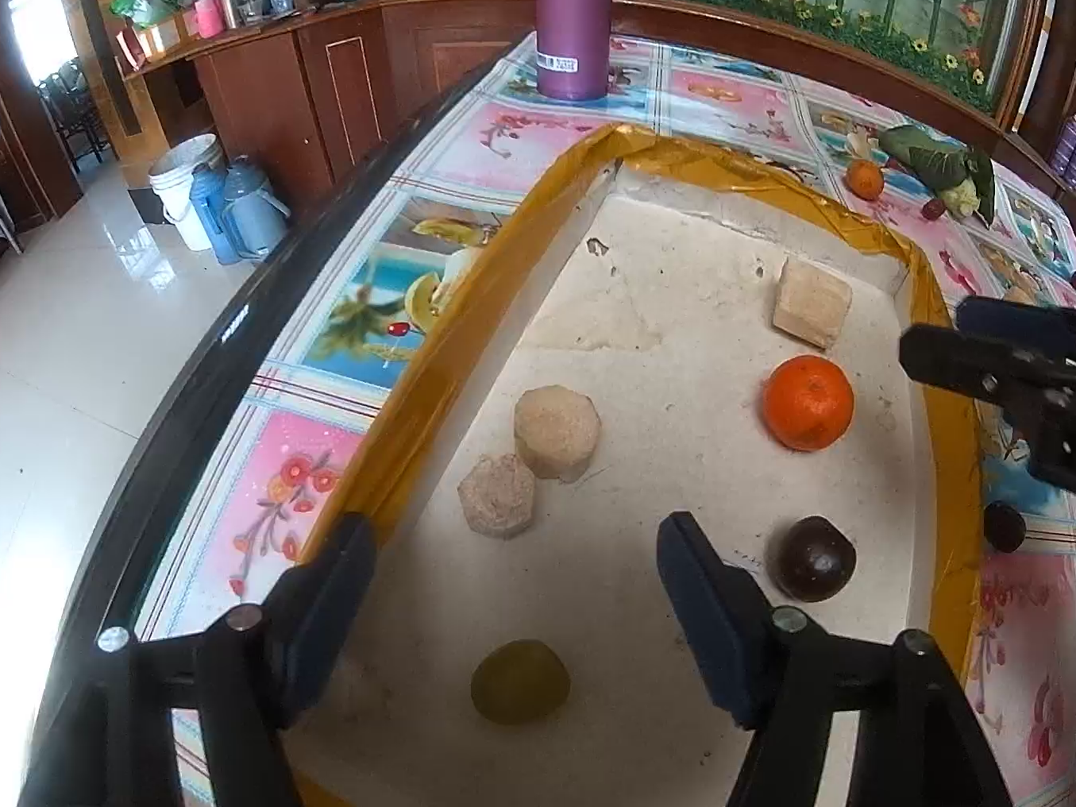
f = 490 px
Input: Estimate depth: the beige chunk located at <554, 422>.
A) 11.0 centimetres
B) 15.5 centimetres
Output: B
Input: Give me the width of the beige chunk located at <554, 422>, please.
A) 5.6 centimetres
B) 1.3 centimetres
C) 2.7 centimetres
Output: C
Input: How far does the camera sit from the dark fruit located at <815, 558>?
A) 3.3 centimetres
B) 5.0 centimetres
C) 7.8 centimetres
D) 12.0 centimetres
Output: D
